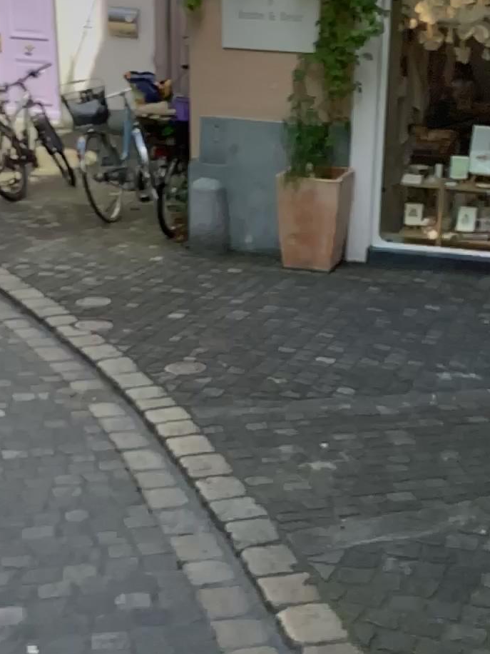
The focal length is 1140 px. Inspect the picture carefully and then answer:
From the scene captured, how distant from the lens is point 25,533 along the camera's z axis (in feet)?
11.7

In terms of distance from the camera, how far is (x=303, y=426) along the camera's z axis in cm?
452

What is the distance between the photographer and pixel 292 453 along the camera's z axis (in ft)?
13.8

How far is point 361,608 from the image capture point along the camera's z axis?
2.99m

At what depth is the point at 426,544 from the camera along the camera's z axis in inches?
133

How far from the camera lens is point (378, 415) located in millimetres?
4660
